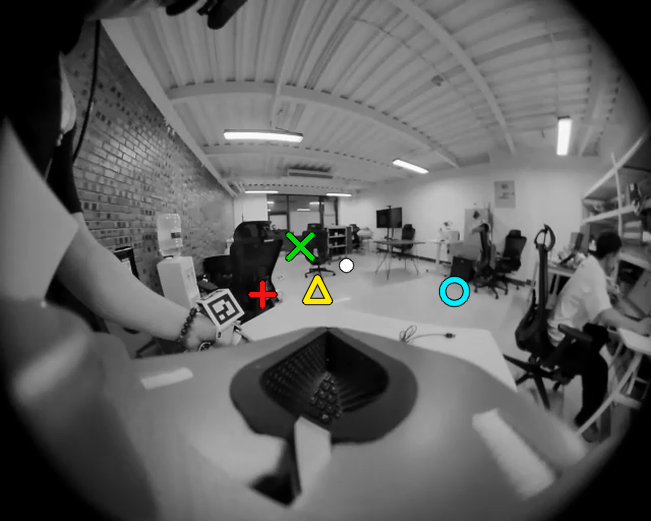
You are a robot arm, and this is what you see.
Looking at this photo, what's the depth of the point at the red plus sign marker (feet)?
3.7 ft
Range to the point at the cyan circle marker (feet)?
6.7 ft
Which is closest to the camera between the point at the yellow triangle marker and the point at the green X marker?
the point at the yellow triangle marker
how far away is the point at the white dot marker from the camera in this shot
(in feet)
12.6 ft
